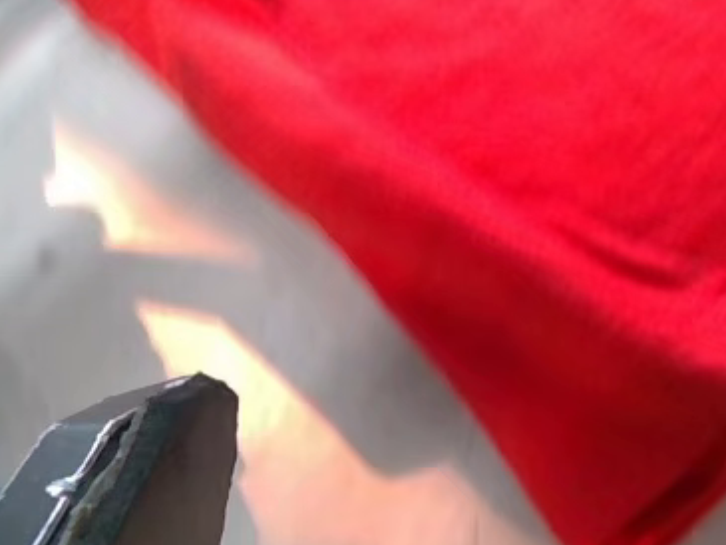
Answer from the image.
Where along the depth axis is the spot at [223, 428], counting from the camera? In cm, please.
It's about 9.9 cm away.
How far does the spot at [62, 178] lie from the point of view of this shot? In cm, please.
I'd estimate 32.4 cm.
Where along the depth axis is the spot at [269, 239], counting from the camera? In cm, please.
Depth: 23.1 cm.
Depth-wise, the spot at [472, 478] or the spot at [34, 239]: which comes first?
Going with the spot at [472, 478].
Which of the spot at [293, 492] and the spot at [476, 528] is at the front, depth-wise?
The spot at [476, 528].
